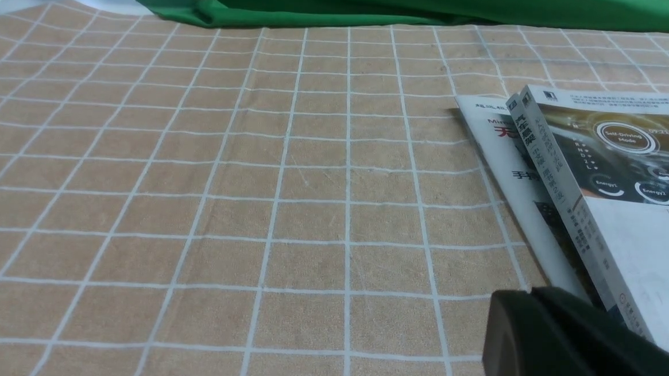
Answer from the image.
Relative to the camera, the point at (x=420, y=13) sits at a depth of 67 cm.
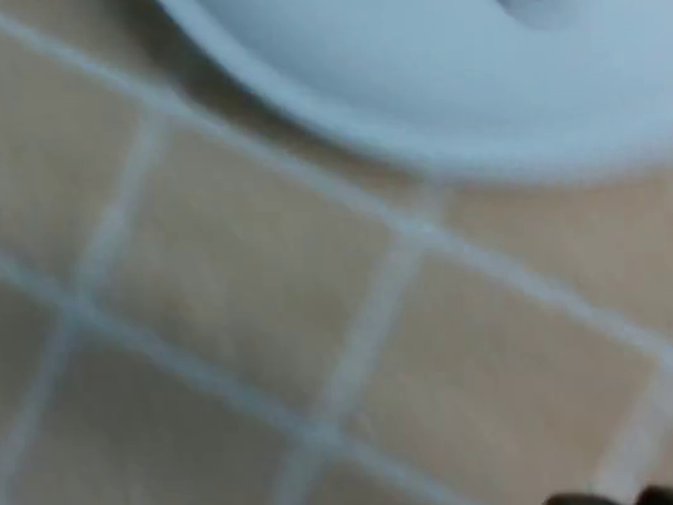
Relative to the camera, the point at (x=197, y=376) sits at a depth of 20 cm.
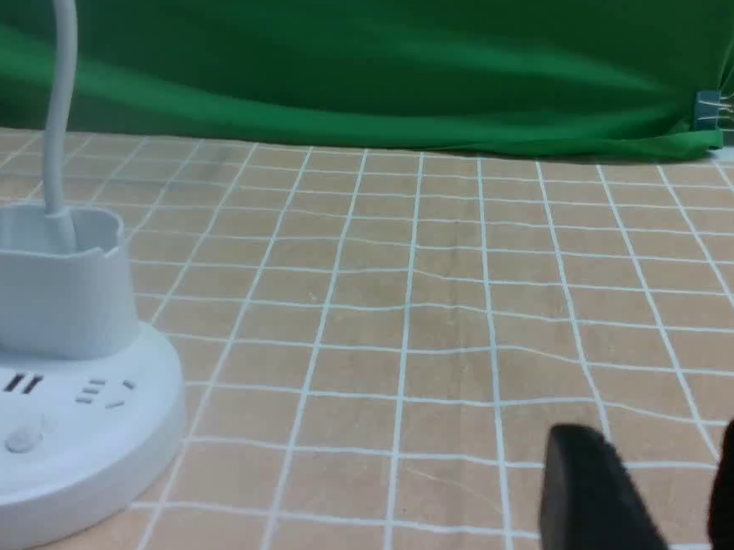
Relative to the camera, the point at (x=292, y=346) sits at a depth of 40 cm.
